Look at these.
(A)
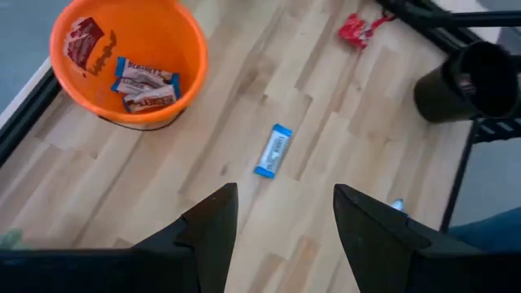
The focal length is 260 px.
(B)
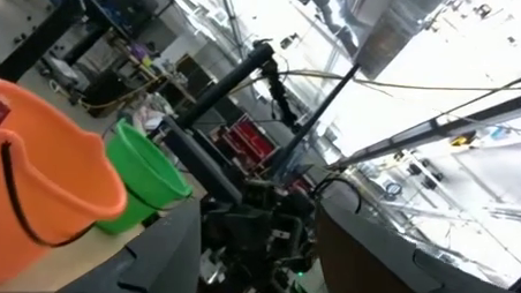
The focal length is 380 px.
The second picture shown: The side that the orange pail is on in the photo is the left.
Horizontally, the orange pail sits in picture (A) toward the left.
